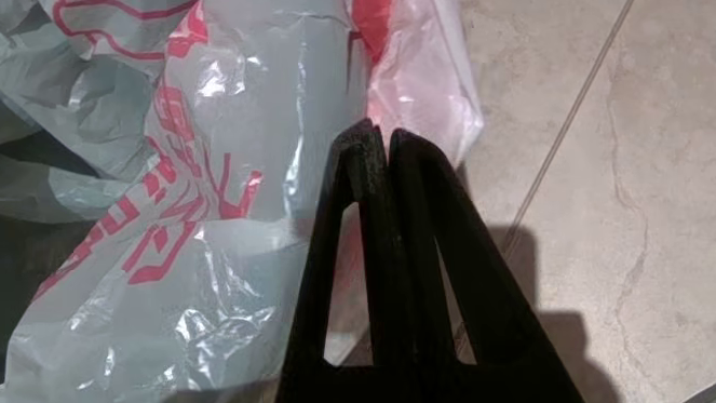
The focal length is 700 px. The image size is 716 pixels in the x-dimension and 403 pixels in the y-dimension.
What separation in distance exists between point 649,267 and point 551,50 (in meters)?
0.133

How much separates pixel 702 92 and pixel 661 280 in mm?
107

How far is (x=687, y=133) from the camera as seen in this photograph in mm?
386

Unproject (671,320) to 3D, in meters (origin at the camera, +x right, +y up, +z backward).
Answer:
(0.163, -0.062, -0.372)

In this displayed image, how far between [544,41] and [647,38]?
0.185 feet

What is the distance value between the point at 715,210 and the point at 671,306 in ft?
0.186

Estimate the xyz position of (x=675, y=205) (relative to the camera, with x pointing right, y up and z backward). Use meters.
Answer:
(0.170, -0.002, -0.381)

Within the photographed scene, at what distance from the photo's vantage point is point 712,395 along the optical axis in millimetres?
363

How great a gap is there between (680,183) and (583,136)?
0.056 m

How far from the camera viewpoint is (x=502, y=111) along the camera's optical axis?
1.335ft

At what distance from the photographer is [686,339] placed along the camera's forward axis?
37.0 cm

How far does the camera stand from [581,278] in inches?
15.11

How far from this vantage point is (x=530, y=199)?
39.6cm

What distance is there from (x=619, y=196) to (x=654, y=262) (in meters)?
0.039

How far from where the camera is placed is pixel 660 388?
368 mm

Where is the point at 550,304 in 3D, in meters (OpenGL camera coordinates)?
(0.103, -0.055, -0.385)

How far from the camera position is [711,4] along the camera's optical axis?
0.396 m

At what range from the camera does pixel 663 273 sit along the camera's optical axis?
0.377 meters
